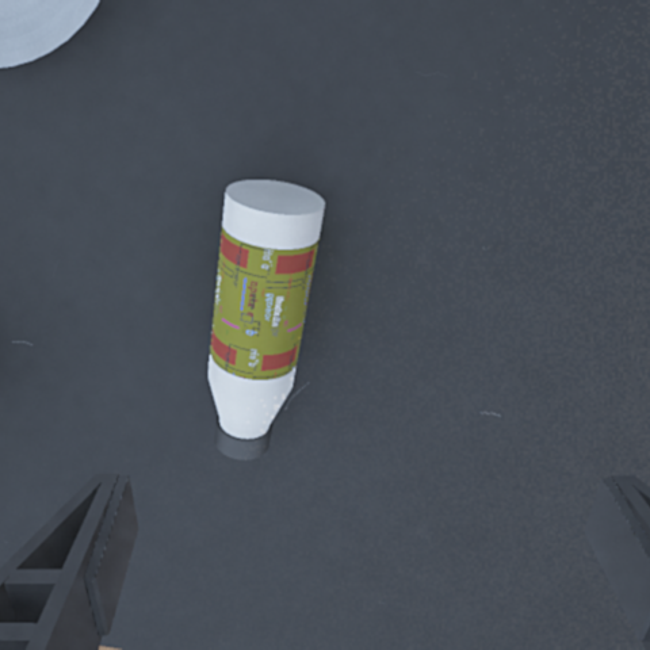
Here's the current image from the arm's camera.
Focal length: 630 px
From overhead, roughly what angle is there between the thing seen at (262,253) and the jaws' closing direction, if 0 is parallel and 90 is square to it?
81°
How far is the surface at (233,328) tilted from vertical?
64°
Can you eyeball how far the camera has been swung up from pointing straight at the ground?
29°
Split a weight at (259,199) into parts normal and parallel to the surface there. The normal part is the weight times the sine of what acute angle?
0°
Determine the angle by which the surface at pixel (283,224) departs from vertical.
73°
